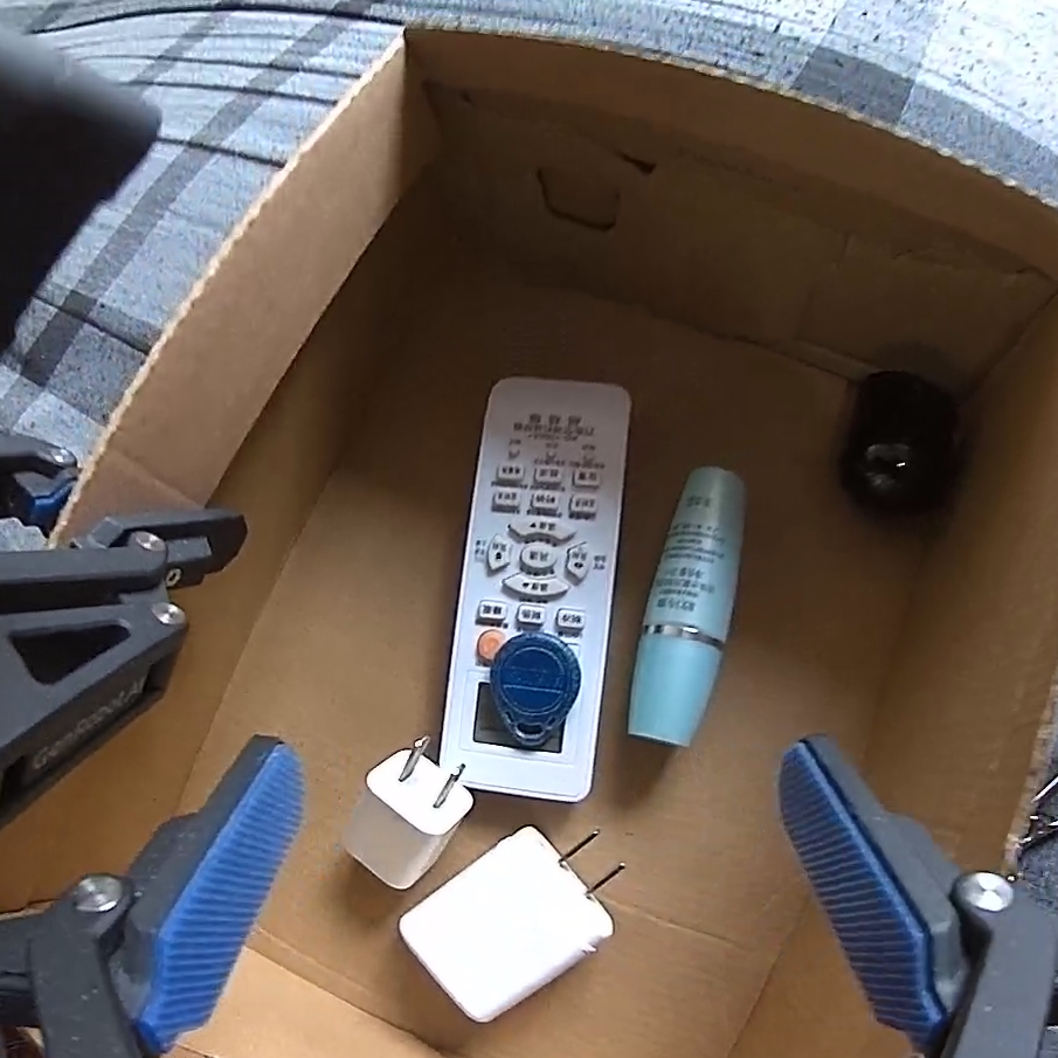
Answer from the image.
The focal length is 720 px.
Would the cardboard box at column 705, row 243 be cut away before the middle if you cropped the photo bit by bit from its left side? no
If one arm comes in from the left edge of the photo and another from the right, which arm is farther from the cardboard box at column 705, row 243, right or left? left
